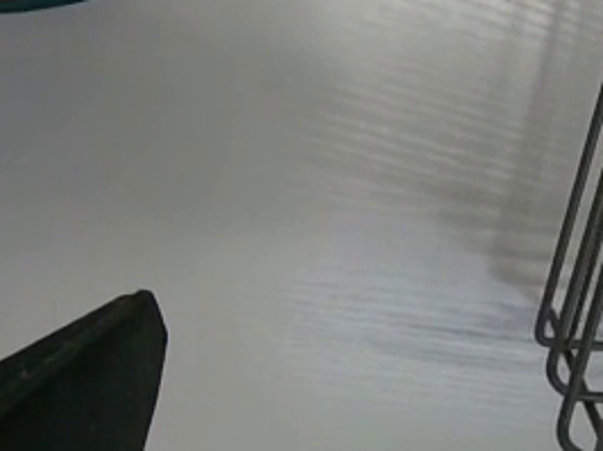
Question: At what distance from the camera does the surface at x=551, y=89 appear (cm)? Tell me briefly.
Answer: From the lens, the surface at x=551, y=89 is about 28.0 cm away.

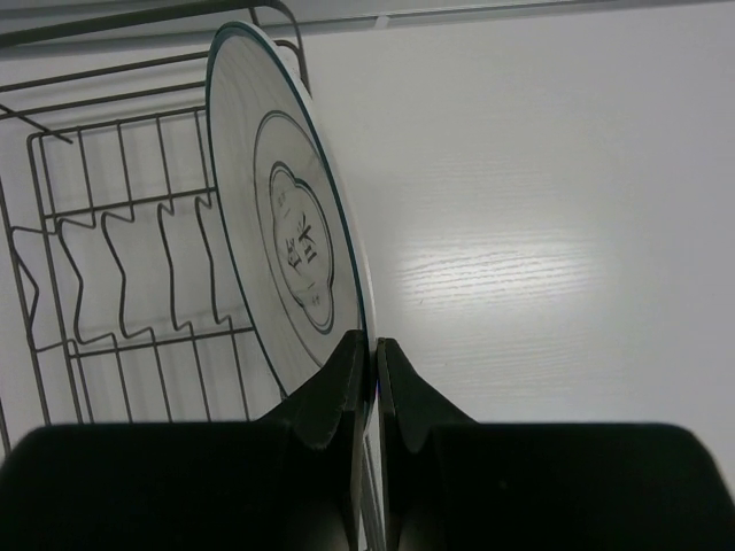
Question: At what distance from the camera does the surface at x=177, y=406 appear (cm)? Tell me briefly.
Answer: From the lens, the surface at x=177, y=406 is about 36.4 cm away.

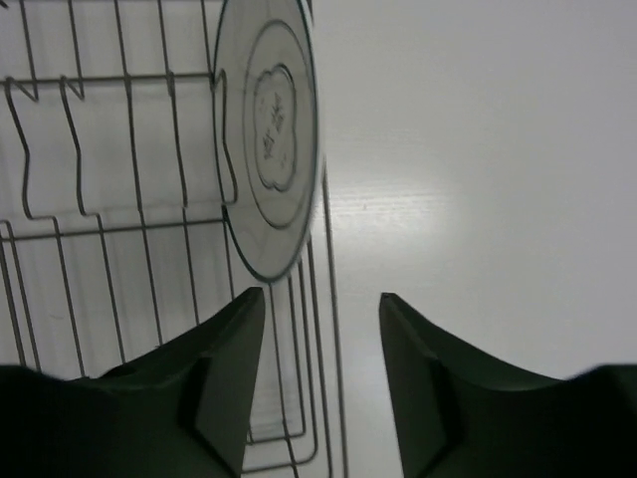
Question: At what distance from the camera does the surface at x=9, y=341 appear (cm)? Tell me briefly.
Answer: From the lens, the surface at x=9, y=341 is about 30.5 cm away.

